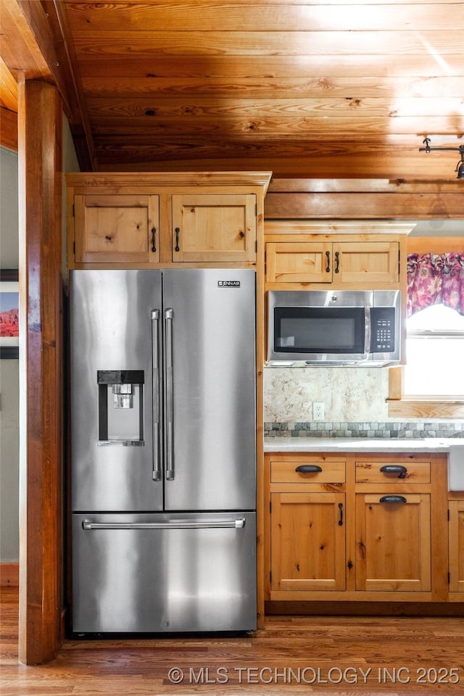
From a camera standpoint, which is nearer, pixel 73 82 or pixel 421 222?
pixel 73 82

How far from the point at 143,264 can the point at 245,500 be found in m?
1.30

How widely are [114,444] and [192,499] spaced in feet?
1.56

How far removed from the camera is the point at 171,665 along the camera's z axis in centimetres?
256

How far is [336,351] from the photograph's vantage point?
11.1 ft

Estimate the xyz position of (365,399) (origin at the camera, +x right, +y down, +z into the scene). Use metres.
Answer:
(0.88, 0.34, 3.79)

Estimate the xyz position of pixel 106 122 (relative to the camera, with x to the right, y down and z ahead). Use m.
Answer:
(-0.72, -1.29, 3.29)

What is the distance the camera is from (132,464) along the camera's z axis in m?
2.84

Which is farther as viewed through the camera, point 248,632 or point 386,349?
point 386,349

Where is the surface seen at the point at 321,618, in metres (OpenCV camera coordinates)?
(0.48, 1.46, 3.10)

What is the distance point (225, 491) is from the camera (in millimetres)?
2867

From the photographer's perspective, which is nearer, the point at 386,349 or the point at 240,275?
the point at 240,275

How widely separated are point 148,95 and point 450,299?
2.26 m

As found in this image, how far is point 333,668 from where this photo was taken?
253 centimetres

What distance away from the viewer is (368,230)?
349cm

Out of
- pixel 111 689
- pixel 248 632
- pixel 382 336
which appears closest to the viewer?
pixel 111 689

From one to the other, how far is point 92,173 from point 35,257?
60cm

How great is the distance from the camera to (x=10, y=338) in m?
3.73

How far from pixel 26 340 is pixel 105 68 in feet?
4.79

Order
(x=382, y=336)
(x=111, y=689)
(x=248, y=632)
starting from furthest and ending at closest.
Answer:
(x=382, y=336)
(x=248, y=632)
(x=111, y=689)

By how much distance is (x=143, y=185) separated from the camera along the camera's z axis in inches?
116

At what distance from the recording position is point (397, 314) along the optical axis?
136 inches

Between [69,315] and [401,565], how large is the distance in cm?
220
